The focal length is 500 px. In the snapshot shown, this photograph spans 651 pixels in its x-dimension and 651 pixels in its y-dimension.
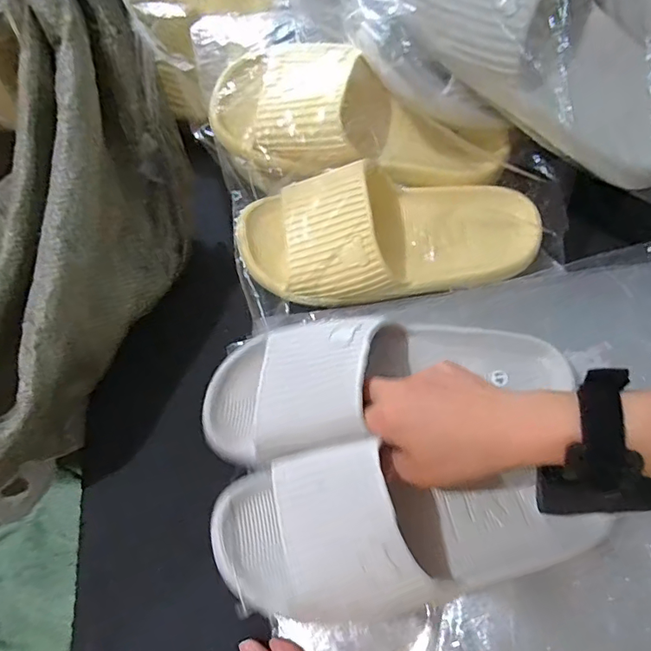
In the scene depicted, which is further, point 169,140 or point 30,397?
point 169,140

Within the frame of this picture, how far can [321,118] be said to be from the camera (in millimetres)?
424

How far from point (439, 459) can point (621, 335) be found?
21.4 centimetres

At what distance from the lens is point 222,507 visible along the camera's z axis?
328 millimetres

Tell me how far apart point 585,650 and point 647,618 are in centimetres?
4.5

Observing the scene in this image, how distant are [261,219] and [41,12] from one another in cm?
19.3

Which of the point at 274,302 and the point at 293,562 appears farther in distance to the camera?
the point at 274,302

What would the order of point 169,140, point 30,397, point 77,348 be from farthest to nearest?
point 169,140 → point 77,348 → point 30,397

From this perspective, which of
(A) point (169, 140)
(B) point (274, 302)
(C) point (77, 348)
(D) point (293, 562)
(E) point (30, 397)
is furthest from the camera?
(A) point (169, 140)

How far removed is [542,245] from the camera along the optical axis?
43.4cm

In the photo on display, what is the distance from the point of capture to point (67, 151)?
1.202ft

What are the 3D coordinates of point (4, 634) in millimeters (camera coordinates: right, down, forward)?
(-407, 395, 586)

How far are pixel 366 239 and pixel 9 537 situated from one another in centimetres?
64.8

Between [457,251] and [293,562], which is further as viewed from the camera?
[457,251]

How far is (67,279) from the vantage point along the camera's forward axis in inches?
13.90

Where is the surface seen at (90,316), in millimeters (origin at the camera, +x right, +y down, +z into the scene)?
(-165, 0, 370)

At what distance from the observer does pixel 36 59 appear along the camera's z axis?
1.333 ft

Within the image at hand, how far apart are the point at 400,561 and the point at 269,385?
0.154 meters

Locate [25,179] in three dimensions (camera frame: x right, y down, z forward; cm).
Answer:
(-20.0, -9.0, 37.4)

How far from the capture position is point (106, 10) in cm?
45.3

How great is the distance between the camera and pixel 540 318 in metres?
0.406

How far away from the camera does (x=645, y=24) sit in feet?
1.379

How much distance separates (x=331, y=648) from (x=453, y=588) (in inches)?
3.61
